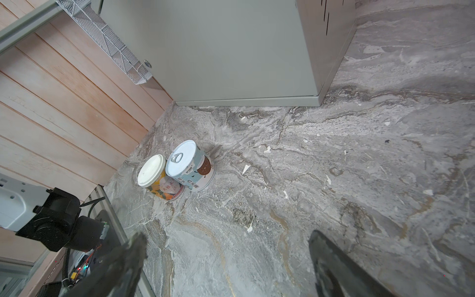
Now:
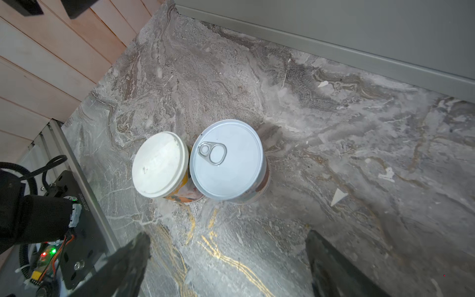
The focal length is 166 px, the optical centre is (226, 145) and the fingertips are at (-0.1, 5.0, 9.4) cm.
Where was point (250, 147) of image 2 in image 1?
[192, 148]
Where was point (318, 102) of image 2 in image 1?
[240, 127]
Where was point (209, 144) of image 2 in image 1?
[176, 155]
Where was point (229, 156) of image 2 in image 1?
[183, 156]
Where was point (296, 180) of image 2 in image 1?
[227, 168]
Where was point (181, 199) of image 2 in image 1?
[166, 195]
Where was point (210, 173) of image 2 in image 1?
[174, 167]
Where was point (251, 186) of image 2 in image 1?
[189, 164]
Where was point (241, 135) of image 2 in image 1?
[189, 145]
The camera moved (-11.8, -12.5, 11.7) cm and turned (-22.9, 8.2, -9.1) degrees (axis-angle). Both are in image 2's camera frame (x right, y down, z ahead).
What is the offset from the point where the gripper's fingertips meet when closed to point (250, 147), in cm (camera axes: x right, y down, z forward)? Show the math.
Same point in image 1: (192, 148)
Lens distortion: small
Corrected for the turn = (192, 148) rotated by (22.9, -8.2, 9.1) degrees = (168, 69)
Shift in x = 168 − 250 = -82 px
Pixels from centre = 168 − 226 = -58 px
Depth = (focal length × move right − pixels from centre × move ahead) ÷ shift = (166 × (-11.8) − (-58) × 11.7) ÷ (-82) = (-1958.8 − (-678.6)) ÷ (-82) = -1280.2 ÷ (-82) = 15.6 cm
Right of the camera = (x − centre x) × depth ÷ focal length = (250 − 226) × 15.6 ÷ 166 = 2.3 cm
Down from the camera = (y − centre y) × depth ÷ focal length = (147 − 145) × 15.6 ÷ 166 = 0.2 cm
Offset = (right, down, depth) − fingertips = (2.3, 0.2, 15.6) − (-0.1, 5.0, 9.4) = (2.4, -4.8, 6.2) cm
Would closing now pinch that exact spot? no
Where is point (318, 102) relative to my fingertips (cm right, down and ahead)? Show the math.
Same point in image 1: (240, 127)
Lens distortion: small
Corrected for the turn = (240, 127) rotated by (22.9, -8.2, 9.1) degrees = (225, 54)
Shift in x = 225 − 318 = -93 px
Pixels from centre = 225 − 226 = -1 px
Depth = (focal length × move right − pixels from centre × move ahead) ÷ shift = (166 × (-11.8) − (-1) × 11.7) ÷ (-93) = (-1958.8 − (-11.7)) ÷ (-93) = -1947.1 ÷ (-93) = 20.9 cm
Right of the camera ≈ 11.6 cm
Down from the camera ≈ -5.2 cm
Offset = (right, down, depth) − fingertips = (11.6, -5.2, 20.9) − (-0.1, 5.0, 9.4) = (11.7, -10.2, 11.5) cm
Would closing now pinch that exact spot? no
